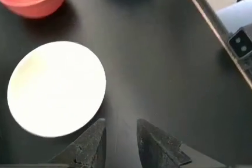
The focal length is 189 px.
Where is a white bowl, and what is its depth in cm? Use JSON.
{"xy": [56, 89], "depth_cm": 29.9}
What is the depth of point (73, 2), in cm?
41.7
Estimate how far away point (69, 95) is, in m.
0.293
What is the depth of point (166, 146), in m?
0.071
